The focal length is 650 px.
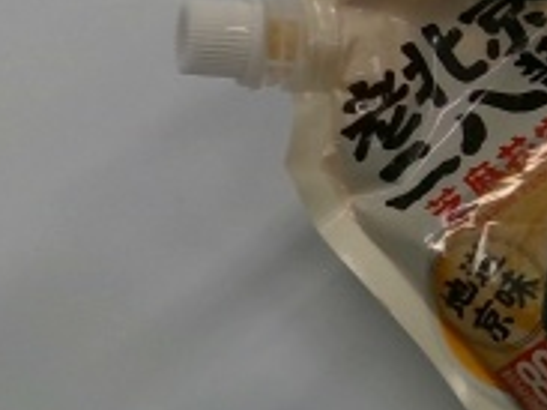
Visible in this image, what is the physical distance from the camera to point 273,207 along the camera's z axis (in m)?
0.207

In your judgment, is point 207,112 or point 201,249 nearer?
point 201,249

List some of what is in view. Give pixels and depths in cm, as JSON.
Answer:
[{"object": "pouch", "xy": [506, 193], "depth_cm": 16.7}]

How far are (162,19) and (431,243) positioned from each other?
0.160 meters

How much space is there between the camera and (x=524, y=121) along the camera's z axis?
6.58 inches

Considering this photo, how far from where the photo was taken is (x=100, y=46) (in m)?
0.266

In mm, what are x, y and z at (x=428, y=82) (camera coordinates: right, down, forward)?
(38, -31, 168)

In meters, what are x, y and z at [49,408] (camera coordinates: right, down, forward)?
(-0.062, 0.056, 0.174)

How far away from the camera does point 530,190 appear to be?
0.165 meters

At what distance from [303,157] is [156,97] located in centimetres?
9.0

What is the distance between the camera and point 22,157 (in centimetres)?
23.2

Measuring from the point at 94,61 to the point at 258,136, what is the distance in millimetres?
85

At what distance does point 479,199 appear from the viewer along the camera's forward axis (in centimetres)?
16.9

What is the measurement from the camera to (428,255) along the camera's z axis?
17.2cm

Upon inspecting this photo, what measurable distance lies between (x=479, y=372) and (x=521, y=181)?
0.154ft

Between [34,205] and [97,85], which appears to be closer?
[34,205]

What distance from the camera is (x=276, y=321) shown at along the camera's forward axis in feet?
0.602

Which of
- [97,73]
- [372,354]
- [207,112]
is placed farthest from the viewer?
[97,73]
